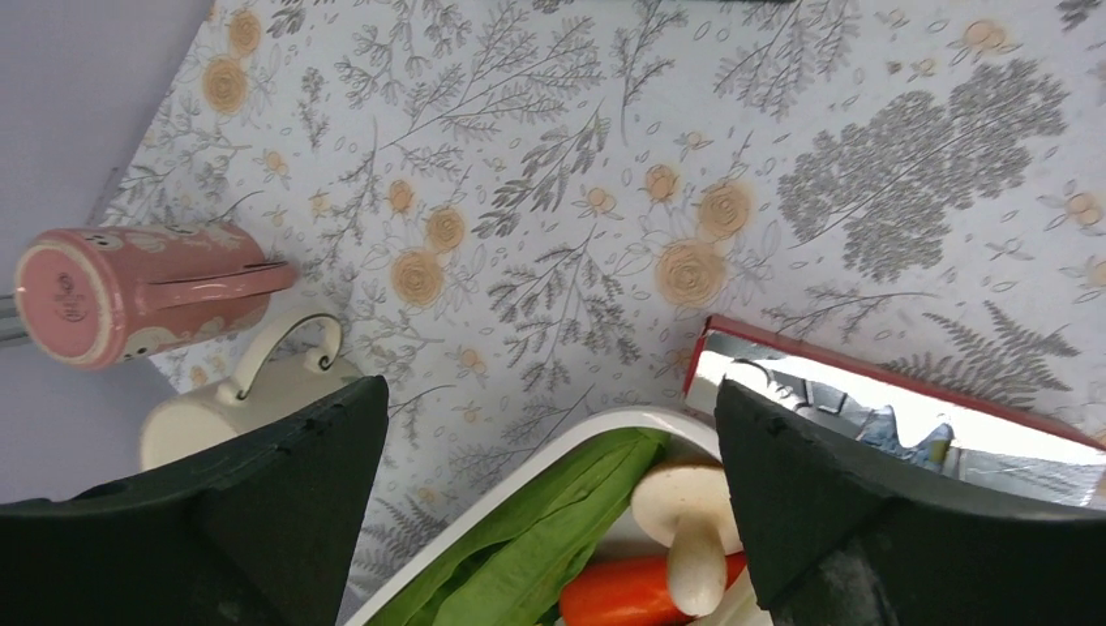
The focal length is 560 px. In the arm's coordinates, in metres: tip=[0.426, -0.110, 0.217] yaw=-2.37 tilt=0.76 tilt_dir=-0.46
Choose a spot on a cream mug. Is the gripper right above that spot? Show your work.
Cream mug: at (213, 414)
Where the gripper would land: (653, 298)
Error right in the image ≈ -0.234 m
Error up in the image ≈ -0.063 m
Image right, in the arm's axes = (cos(yaw), sin(yaw)) = (cos(-2.37), sin(-2.37)) = (-0.717, -0.697)
Image up, in the arm's axes = (-sin(yaw), cos(yaw)) = (0.697, -0.717)
Move = error right · image right + error up · image up = -0.234 · (-0.717, -0.697) + (-0.063) · (0.697, -0.717) = (0.124, 0.208) m
New position = tip + move = (0.426, -0.110) + (0.124, 0.208) = (0.550, 0.098) m
Length of the move = √(0.124² + 0.208²) = 0.242 m
Lined up (within 0.02 m)? 0.242 ≥ 0.02, so no
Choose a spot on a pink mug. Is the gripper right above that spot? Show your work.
Pink mug: at (128, 292)
Where the gripper would land: (653, 298)
Error right in the image ≈ -0.289 m
Error up in the image ≈ 0.005 m
Image right, in the arm's axes = (cos(yaw), sin(yaw)) = (cos(-2.37), sin(-2.37)) = (-0.717, -0.697)
Image up, in the arm's axes = (-sin(yaw), cos(yaw)) = (0.697, -0.717)
Move = error right · image right + error up · image up = -0.289 · (-0.717, -0.697) + 0.005 · (0.697, -0.717) = (0.211, 0.198) m
New position = tip + move = (0.426, -0.110) + (0.211, 0.198) = (0.637, 0.088) m
Length of the move = √(0.211² + 0.198²) = 0.289 m
Lined up (within 0.02 m)? 0.289 ≥ 0.02, so no
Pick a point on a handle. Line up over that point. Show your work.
Handle: at (258, 279)
Where the gripper would land: (653, 298)
Error right in the image ≈ -0.250 m
Error up in the image ≈ 0.009 m
Image right, in the arm's axes = (cos(yaw), sin(yaw)) = (cos(-2.37), sin(-2.37)) = (-0.717, -0.697)
Image up, in the arm's axes = (-sin(yaw), cos(yaw)) = (0.697, -0.717)
Move = error right · image right + error up · image up = -0.250 · (-0.717, -0.697) + 0.009 · (0.697, -0.717) = (0.186, 0.168) m
New position = tip + move = (0.426, -0.110) + (0.186, 0.168) = (0.612, 0.058) m
Length of the move = √(0.186² + 0.168²) = 0.251 m
Already lined up (within 0.02 m)? 0.251 ≥ 0.02, so no
